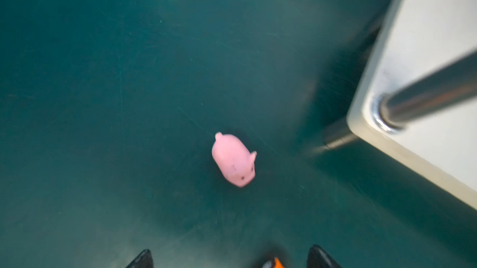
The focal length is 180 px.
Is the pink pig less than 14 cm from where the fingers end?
Yes.
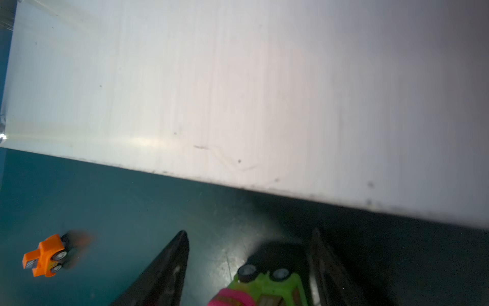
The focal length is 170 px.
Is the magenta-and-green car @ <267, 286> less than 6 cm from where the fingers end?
Yes.
